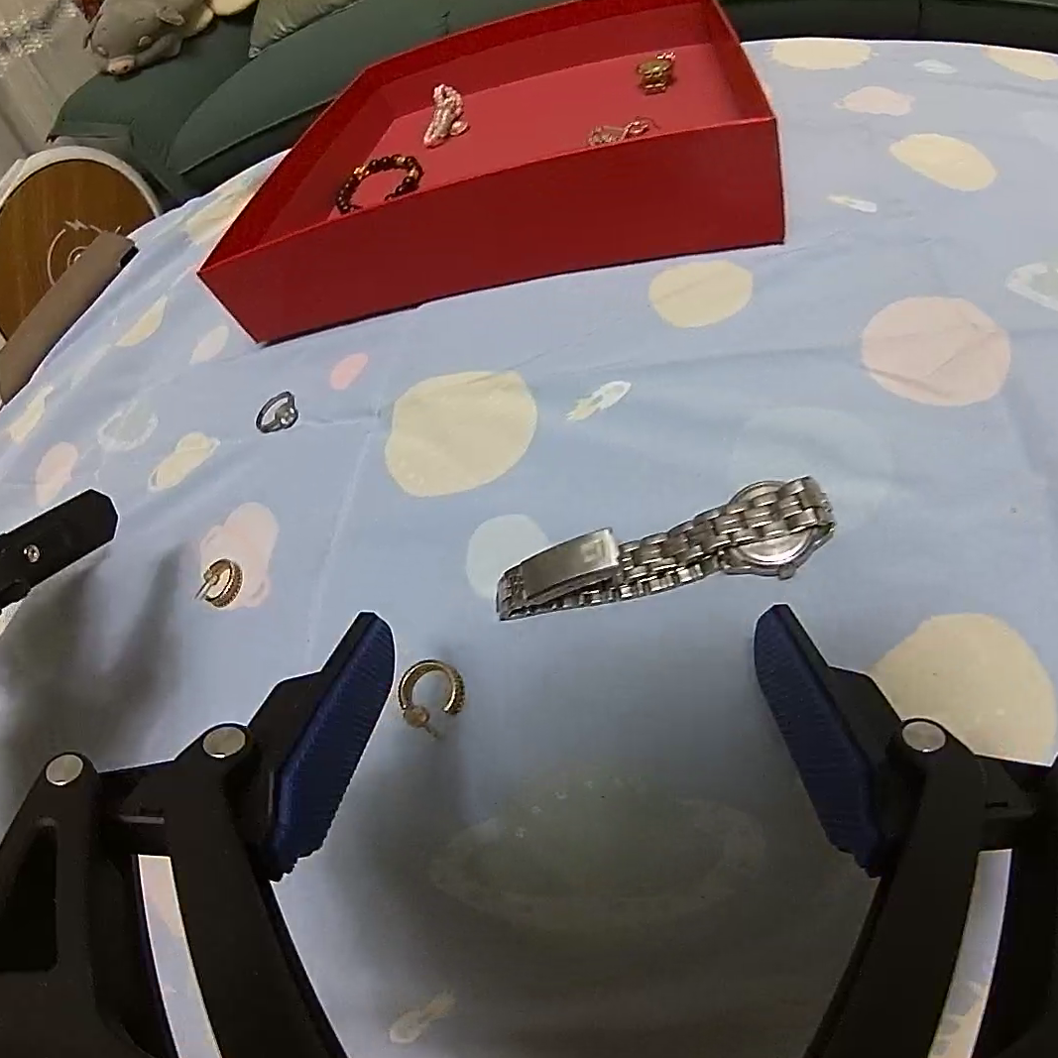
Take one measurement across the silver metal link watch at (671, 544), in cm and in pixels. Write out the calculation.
Physical size ≈ 8.1 cm
Edge pixels: (511, 568), (833, 521)
Size in pixels = √((833 - 511)² + (568 - 521)²) = 325 px
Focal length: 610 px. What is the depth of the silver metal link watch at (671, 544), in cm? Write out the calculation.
Distance = focal length × physical size / size in pixels = 610 × 8.1 / 325 = 15.2 cm
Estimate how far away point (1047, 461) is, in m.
0.124
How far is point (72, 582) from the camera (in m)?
0.217
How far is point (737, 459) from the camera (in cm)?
15.5
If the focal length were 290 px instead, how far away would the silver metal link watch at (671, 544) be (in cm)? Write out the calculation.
Distance = focal length × physical size / size in pixels = 290 × 8.1 / 325 = 7.2 cm
